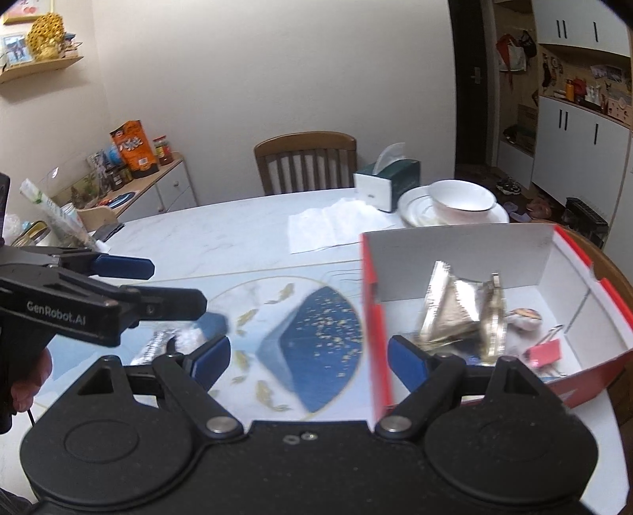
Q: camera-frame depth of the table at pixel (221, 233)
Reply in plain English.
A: Approximately 60.2 centimetres.
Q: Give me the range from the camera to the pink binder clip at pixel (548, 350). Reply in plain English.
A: The pink binder clip at pixel (548, 350) sits about 23.9 centimetres away.
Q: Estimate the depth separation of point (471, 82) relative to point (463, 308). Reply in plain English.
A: Depth difference is 190.7 centimetres.
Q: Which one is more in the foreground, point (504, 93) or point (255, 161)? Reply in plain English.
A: The closer one is point (255, 161).
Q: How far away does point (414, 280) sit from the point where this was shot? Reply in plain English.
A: Maybe 35.9 centimetres.
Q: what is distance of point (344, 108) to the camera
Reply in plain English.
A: About 113.2 centimetres from the camera.
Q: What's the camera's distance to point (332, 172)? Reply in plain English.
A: Point (332, 172) sits about 126.7 centimetres away.
